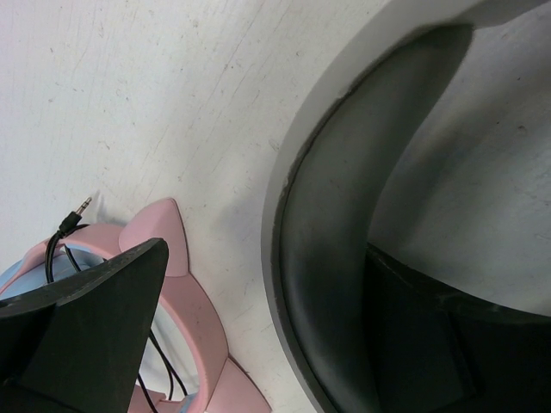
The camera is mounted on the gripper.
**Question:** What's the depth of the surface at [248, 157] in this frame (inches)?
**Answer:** 6

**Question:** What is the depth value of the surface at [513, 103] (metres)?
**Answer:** 0.10

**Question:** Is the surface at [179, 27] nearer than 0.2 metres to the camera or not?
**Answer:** yes

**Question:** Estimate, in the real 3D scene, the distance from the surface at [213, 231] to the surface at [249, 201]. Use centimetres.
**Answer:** 4

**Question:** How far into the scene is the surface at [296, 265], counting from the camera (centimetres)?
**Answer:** 11

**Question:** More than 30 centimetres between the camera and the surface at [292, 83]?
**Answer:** no

